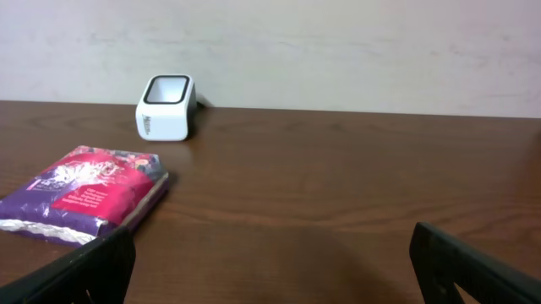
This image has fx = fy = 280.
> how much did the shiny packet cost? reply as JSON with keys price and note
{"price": null, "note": "can't tell the price from the photo"}
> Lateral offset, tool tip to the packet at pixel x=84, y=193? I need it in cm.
Left 18.5 centimetres
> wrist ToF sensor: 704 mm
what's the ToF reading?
704 mm
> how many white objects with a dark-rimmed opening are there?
There is one.
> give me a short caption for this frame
Items on a dark wooden tabletop
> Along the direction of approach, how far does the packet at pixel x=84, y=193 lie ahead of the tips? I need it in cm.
15.8 centimetres
